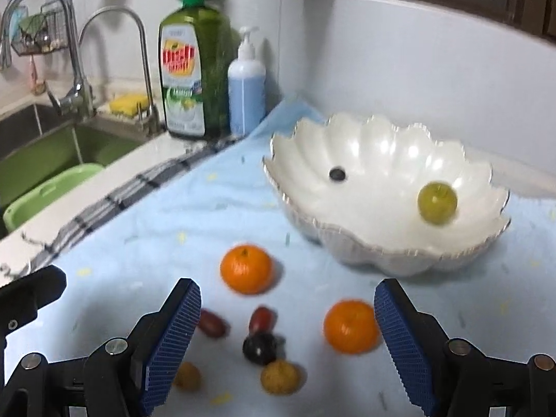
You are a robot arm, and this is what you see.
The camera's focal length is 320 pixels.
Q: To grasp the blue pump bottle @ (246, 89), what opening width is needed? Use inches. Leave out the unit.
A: 2.3
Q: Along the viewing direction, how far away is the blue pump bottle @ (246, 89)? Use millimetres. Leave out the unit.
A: 462
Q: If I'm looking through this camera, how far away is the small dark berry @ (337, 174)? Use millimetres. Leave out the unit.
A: 409
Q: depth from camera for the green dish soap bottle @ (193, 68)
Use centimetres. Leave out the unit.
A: 43.4
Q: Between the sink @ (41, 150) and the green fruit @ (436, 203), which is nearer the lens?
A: green fruit
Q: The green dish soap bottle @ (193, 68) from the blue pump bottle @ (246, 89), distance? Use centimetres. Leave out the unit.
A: 8.8
